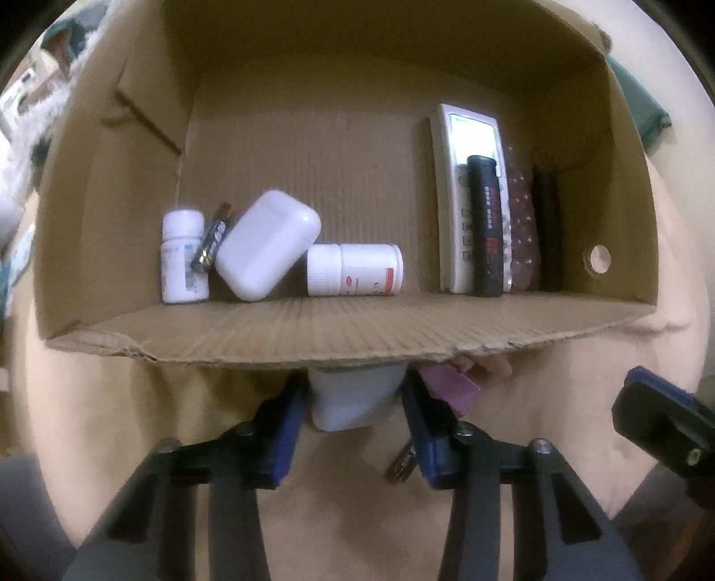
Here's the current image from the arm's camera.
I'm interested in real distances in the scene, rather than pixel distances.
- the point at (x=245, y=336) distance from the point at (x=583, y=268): 19.5 cm.
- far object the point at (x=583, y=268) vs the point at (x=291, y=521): The point at (x=583, y=268).
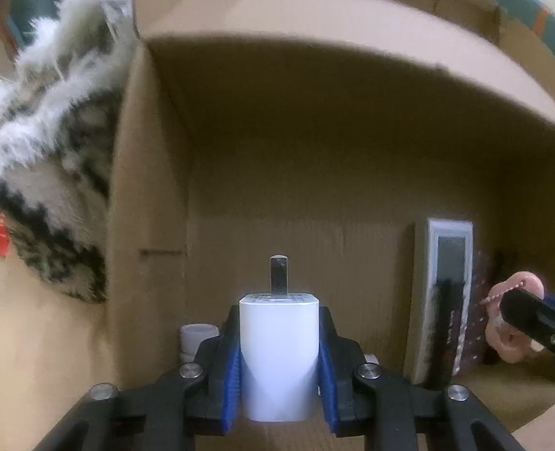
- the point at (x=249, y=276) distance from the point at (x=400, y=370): 13.2 cm.
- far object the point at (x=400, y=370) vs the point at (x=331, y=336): The point at (x=400, y=370).
